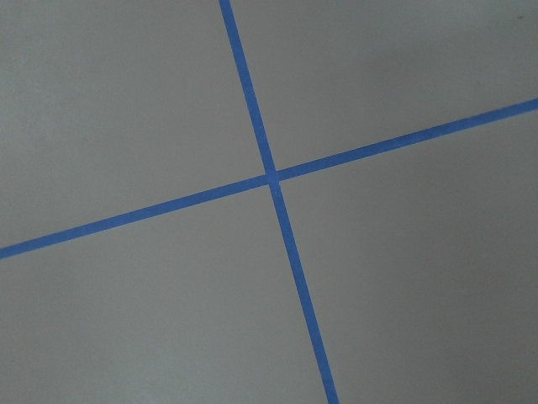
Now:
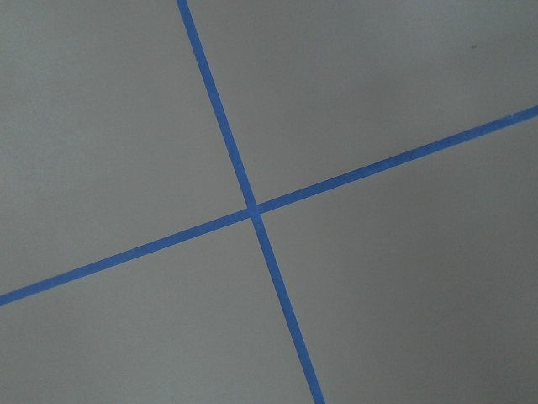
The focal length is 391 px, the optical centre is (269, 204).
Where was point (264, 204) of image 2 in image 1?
[284, 170]
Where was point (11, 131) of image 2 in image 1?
[16, 74]
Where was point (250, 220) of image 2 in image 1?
[267, 186]
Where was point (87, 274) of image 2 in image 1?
[92, 233]
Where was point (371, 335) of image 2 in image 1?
[387, 315]
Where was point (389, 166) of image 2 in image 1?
[420, 139]
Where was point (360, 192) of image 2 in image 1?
[386, 165]
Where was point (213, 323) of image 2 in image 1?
[221, 292]
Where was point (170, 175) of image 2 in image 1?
[185, 133]
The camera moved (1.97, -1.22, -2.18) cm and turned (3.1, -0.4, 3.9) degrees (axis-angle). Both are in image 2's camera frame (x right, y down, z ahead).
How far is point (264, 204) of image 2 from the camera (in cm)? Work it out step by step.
Match in image 1: (284, 170)
Lens distortion: small
With the camera's turn undone = (284, 170) rotated by (-3.1, 0.4, -3.9) degrees = (285, 190)
Disparity in x = 285 - 264 = 21 px
Pixels from centre = 285 - 269 = 16 px
Depth = (focal length × move right - pixels from centre × move ahead) / disparity = (391 × 1.97 - 16 × (-2.18)) / 21 = (770.27 - (-34.88)) / 21 = 805.15 / 21 = 38.3 cm
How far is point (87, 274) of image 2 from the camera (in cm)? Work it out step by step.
Match in image 1: (92, 233)
Lens distortion: small
With the camera's turn undone = (92, 233) rotated by (-3.1, 0.4, -3.9) degrees = (97, 266)
Disparity in x = 97 - 87 = 10 px
Pixels from centre = 97 - 269 = -172 px
Depth = (focal length × move right - pixels from centre × move ahead) / disparity = (391 × 1.97 - (-172) × (-2.18)) / 10 = (770.27 - 374.96) / 10 = 395.31 / 10 = 39.5 cm
